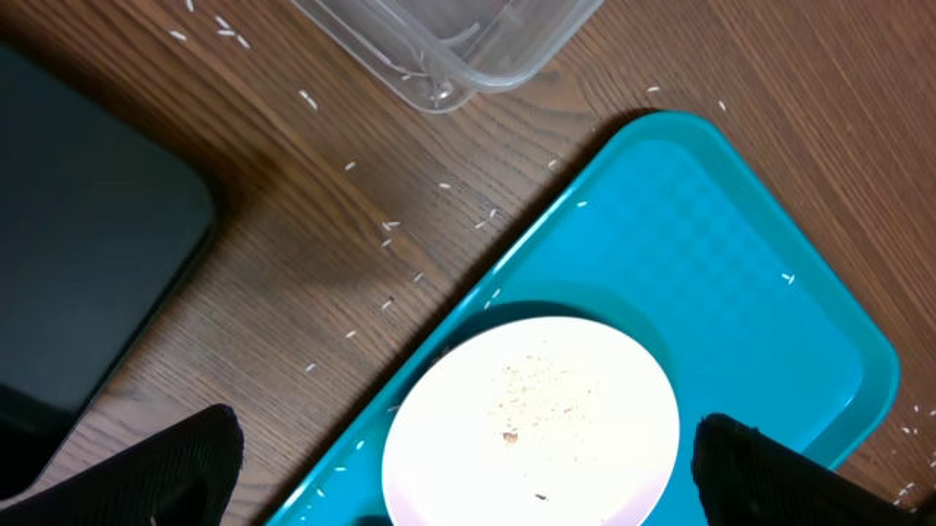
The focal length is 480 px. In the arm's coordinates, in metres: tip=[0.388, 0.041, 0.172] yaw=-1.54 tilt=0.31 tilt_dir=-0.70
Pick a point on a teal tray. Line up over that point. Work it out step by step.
Teal tray: pixel (664, 250)
Going straight down, the gripper lands at: (400, 255)
Error right in the picture ≈ 0.161 m
Error up in the picture ≈ -0.002 m
Picture right, in the arm's axes = (cos(yaw), sin(yaw)) = (cos(-1.54), sin(-1.54)) = (0.031, -1.000)
Picture up, in the arm's axes = (-sin(yaw), cos(yaw)) = (1.000, 0.031)
Move = error right × picture right + error up × picture up = 0.161 × (0.031, -1.000) + (-0.002) × (1.000, 0.031) = (0.003, -0.161) m
Target = tip + move = (0.388, 0.041) + (0.003, -0.161) = (0.391, -0.120) m
Length of the move = √(0.003² + (-0.161)²) = 0.161 m
Lined up before moving (within 0.02 m)? 0.161 ≥ 0.02, so no
